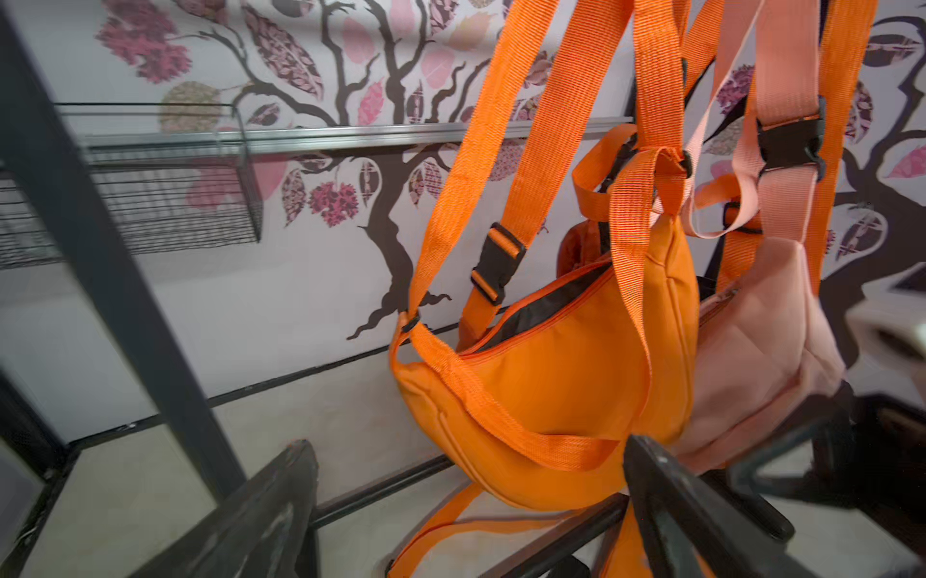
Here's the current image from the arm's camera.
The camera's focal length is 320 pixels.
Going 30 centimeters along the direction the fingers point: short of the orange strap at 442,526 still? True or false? false
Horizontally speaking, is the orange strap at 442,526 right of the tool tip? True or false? false
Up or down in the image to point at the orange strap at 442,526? down
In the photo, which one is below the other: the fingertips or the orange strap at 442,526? the orange strap at 442,526
